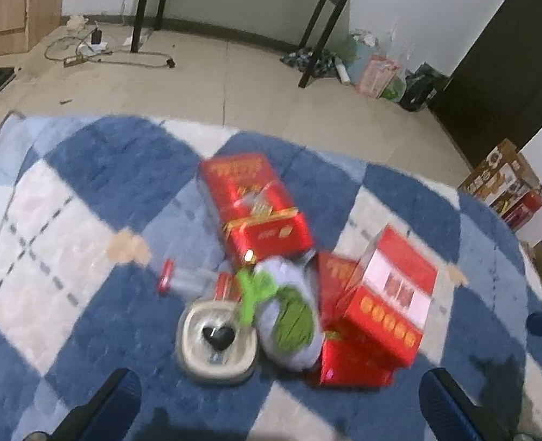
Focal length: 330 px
Q: What's the distance to pixel (x=377, y=385) from the camera position? I need it in centimeters. Answer in JSON.
A: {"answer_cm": 18.5}
Q: Depth order question: does pixel (x=125, y=207) come after pixel (x=530, y=338) going away from the camera? Answer in JSON.
A: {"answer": false}
Q: what is the distance from camera to pixel (x=242, y=57) minus the distance to pixel (x=247, y=432)
I need it in centimeters. Answer in JSON.
A: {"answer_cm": 137.7}
